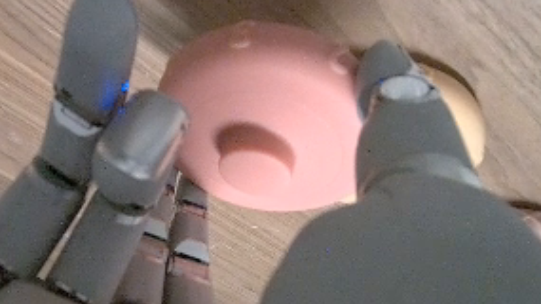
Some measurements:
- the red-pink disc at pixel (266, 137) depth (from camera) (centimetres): 14
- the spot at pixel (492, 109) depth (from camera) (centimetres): 22
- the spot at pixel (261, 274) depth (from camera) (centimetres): 41
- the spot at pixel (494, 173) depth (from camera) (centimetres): 25
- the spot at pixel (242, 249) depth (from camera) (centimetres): 38
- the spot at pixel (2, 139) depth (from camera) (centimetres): 33
